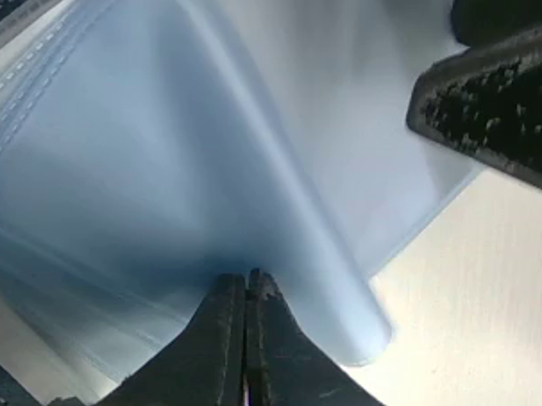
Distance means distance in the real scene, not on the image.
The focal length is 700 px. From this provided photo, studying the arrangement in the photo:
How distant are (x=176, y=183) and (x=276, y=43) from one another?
0.033 meters

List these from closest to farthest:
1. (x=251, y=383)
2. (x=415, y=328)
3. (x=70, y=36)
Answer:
(x=251, y=383) → (x=70, y=36) → (x=415, y=328)

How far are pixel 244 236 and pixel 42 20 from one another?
0.194ft

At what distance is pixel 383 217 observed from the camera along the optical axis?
0.173m

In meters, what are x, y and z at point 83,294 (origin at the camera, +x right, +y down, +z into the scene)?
(-0.035, 0.017, 0.129)

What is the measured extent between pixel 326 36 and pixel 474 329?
5.00 inches

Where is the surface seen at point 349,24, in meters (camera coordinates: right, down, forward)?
(0.016, -0.037, 0.144)

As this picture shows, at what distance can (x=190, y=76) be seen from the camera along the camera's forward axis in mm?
124

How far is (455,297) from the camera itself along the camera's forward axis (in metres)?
0.214

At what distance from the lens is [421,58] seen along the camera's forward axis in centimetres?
15.9

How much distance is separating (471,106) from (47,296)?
82mm

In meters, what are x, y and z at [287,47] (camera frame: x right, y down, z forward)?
(0.003, -0.030, 0.136)

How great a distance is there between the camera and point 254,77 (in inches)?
5.24

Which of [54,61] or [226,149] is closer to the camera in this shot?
[54,61]

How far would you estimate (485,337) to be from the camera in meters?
0.234

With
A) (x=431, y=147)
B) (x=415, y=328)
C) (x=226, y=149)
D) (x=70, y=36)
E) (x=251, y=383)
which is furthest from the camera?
(x=415, y=328)

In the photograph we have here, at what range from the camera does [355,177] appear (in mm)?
161

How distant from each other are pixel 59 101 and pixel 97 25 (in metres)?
0.014

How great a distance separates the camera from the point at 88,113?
0.116 m

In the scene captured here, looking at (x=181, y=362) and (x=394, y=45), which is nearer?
(x=181, y=362)

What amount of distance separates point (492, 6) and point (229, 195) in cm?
6.6

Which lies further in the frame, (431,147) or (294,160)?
(431,147)

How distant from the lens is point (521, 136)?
4.70 inches
